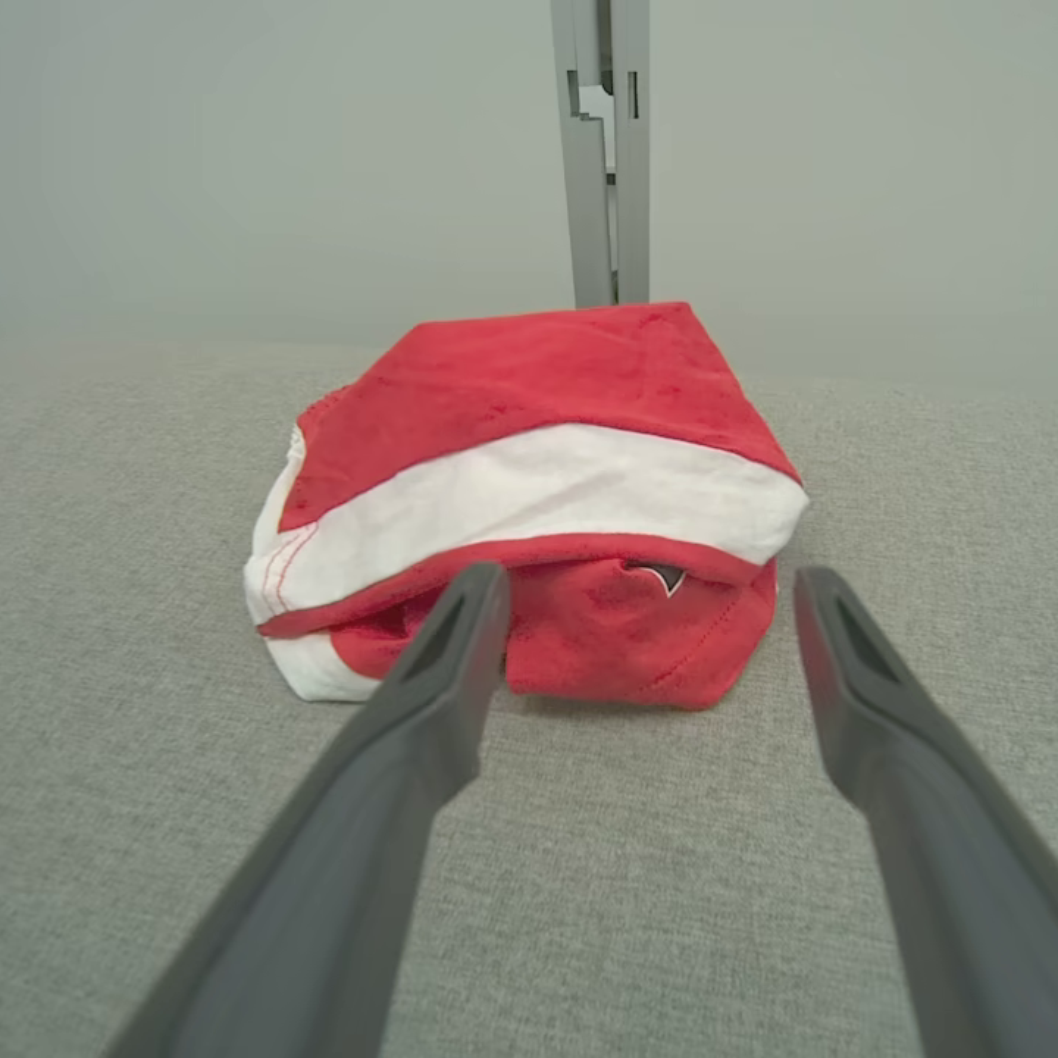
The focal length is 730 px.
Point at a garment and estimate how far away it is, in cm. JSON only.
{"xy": [537, 485], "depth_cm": 20.4}
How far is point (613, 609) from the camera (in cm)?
19.5
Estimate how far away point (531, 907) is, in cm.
17.3
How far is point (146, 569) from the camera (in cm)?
27.4
